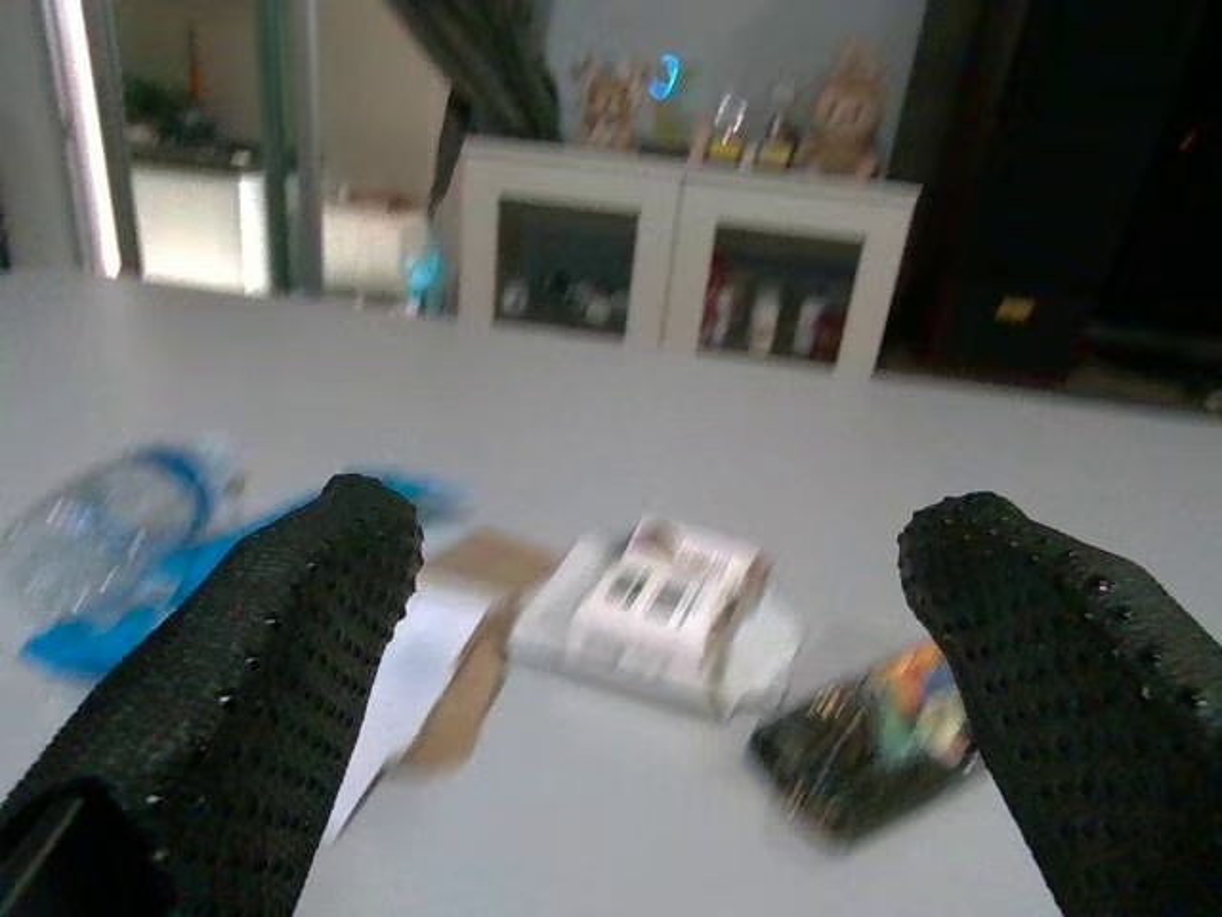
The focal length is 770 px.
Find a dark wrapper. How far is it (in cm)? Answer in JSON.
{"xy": [869, 736], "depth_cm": 26.8}
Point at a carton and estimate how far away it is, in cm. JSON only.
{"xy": [659, 595], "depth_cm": 33.4}
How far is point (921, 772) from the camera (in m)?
0.26
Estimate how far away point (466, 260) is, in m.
1.16
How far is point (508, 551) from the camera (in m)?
0.40
